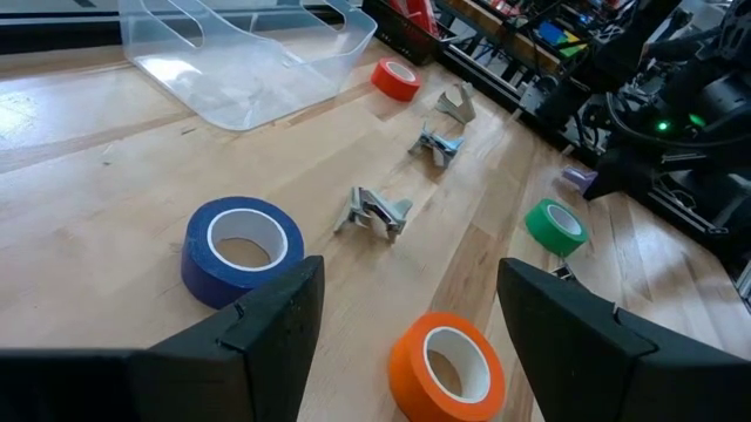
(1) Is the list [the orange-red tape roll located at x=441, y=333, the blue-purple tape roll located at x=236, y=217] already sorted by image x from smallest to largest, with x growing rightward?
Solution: No
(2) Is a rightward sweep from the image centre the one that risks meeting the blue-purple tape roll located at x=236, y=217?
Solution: No
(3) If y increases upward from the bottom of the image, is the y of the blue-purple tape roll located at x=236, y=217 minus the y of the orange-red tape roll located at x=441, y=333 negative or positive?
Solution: Positive
